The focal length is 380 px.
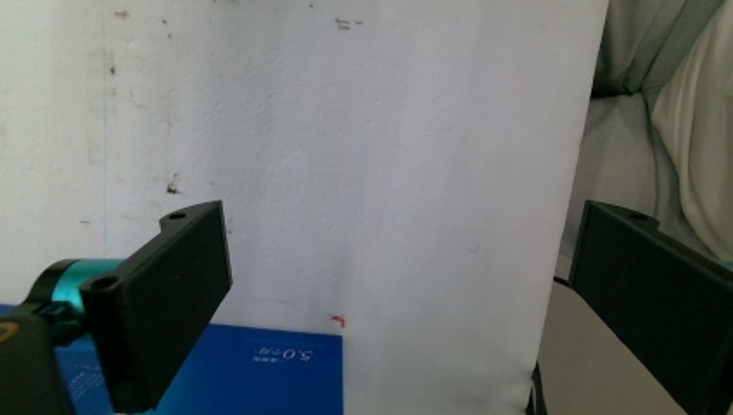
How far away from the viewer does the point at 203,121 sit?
0.740 ft

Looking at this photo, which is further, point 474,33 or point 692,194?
point 692,194

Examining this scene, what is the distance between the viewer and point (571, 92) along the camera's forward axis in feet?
0.79

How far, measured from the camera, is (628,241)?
0.08 meters

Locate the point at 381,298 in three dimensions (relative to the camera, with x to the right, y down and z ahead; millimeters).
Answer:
(10, 61, 253)

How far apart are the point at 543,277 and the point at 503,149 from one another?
0.09 metres

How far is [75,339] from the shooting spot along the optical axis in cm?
6.4

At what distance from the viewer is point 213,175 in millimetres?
231

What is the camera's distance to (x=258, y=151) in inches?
9.09

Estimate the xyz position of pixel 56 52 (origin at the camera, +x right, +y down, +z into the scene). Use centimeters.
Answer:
(-17.8, -8.9, 21.3)

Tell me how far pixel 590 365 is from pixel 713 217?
0.23 m

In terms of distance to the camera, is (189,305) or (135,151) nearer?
(189,305)

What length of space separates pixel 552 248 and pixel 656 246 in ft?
0.64

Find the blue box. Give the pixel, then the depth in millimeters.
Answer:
[261,370], 208 millimeters

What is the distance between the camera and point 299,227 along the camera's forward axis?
9.48 inches

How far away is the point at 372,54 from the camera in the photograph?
227 mm

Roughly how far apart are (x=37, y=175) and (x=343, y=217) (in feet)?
0.61

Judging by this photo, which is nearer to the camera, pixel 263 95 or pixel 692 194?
pixel 263 95
